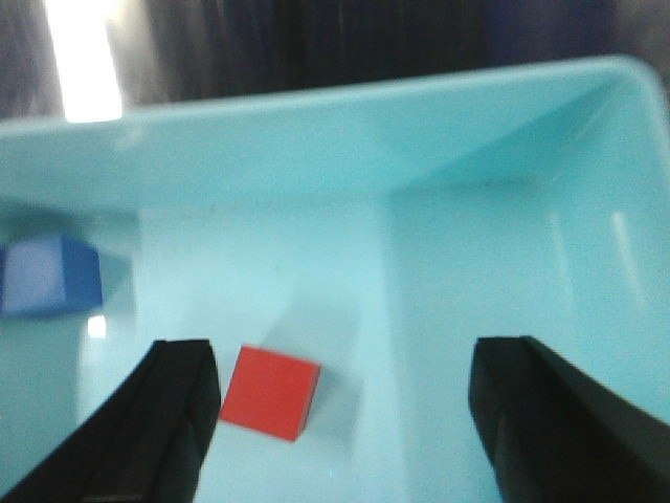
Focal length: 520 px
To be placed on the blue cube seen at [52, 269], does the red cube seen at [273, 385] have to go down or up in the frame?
Up.

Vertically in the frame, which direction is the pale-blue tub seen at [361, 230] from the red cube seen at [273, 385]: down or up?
Up.

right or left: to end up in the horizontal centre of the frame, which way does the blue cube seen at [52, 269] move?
Right.

